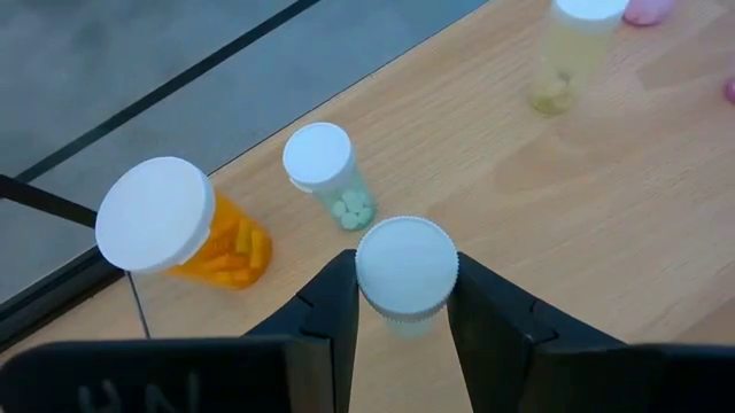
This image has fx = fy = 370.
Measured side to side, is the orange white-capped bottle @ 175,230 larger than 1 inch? Yep
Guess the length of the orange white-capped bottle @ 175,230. Roughly 2.8 inches
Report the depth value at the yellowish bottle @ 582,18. Roughly 5.5 inches
